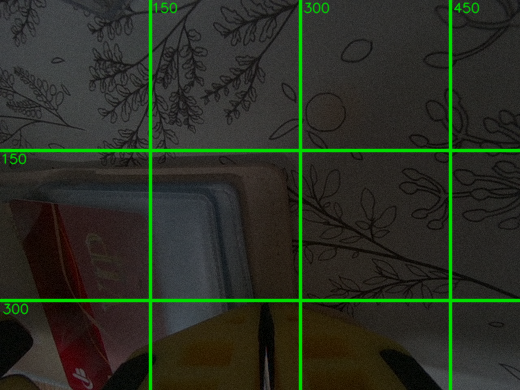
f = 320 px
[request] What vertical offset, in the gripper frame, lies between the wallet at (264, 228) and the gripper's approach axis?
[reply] 0.030 m up.
